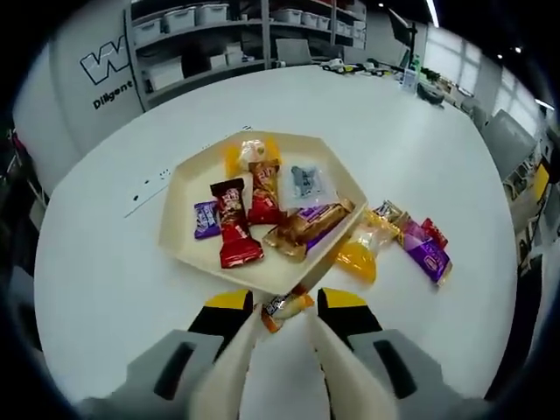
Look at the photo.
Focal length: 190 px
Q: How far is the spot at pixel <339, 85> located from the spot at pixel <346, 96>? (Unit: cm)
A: Looks like 17.2 centimetres.
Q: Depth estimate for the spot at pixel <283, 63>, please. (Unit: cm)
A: 157.7 centimetres, roughly.
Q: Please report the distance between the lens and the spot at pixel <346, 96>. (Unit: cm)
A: The camera is 46.1 centimetres from the spot at pixel <346, 96>.
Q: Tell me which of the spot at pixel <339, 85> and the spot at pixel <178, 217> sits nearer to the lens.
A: Closer: the spot at pixel <178, 217>
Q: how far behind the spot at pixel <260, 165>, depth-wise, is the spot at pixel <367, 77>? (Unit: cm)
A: Roughly 59.0 centimetres farther from the camera.
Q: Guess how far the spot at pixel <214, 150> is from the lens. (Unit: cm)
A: 22.6 centimetres, roughly.
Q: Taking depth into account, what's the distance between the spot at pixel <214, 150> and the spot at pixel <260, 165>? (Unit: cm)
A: Approximately 7.1 centimetres.
